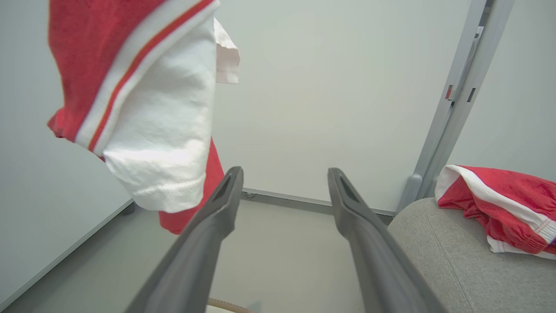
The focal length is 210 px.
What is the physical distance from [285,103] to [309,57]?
137 millimetres

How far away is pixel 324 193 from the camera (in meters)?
0.740

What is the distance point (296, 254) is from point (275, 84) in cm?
53.2

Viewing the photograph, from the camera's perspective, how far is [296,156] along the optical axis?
0.704 metres

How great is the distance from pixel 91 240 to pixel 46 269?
24.0cm

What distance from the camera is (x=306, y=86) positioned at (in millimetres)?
604

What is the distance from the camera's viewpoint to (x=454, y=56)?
49.4 cm

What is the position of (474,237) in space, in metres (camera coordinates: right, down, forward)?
(0.291, 0.096, 0.309)

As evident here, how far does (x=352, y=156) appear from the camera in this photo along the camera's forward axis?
66.0 cm

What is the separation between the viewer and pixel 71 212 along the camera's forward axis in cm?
56.4

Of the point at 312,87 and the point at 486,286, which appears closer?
the point at 486,286

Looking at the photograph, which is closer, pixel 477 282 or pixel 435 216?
pixel 477 282

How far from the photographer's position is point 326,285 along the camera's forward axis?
60.1cm

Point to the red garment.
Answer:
(143, 86)

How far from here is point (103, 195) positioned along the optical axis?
0.647 metres

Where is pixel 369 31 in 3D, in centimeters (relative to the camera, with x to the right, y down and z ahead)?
(21.8, -33.9, 51.1)

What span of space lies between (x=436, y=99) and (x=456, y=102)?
0.051m

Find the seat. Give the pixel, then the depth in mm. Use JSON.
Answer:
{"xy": [434, 261], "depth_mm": 314}

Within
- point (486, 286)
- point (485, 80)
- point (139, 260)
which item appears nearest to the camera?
point (486, 286)
